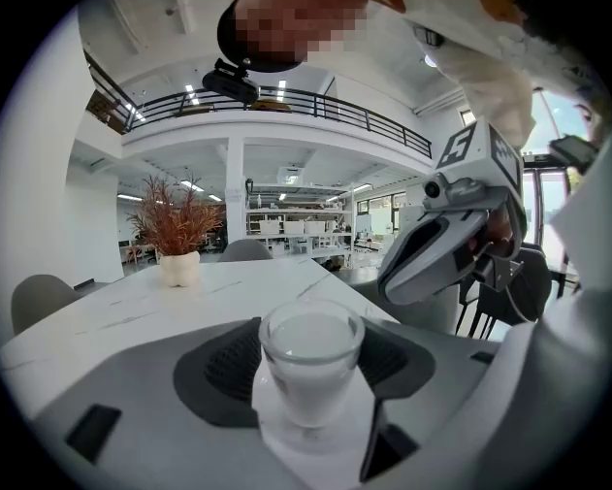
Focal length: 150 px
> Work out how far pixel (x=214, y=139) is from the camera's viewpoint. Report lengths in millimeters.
around 1820 mm
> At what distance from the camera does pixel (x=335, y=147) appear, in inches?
around 91.7 in
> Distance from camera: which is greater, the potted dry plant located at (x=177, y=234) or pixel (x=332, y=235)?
pixel (x=332, y=235)
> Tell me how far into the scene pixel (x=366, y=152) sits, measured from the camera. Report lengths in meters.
around 2.454 m
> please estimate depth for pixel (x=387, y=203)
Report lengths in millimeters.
around 5097 mm
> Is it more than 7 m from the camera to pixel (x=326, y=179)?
no
